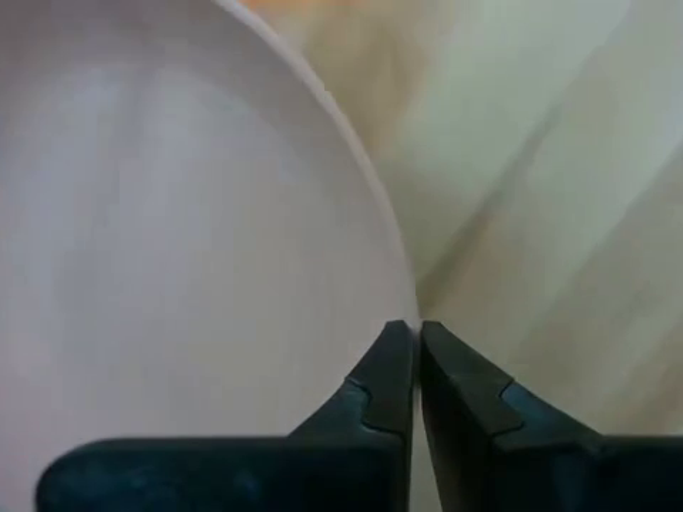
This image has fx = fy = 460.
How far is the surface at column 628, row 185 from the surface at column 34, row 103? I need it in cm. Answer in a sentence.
Going straight from the surface at column 628, row 185 to the surface at column 34, row 103 covers 21.0 cm.

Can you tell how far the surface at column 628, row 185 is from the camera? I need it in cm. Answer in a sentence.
Looking through the camera, the surface at column 628, row 185 is about 16.1 cm away.

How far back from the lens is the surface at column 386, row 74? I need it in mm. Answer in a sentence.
The distance from the camera to the surface at column 386, row 74 is 161 mm.

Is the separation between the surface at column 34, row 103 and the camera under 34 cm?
yes

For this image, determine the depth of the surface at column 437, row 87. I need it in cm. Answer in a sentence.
The surface at column 437, row 87 lies at roughly 16.1 cm from the camera.

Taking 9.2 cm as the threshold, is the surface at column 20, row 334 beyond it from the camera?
yes

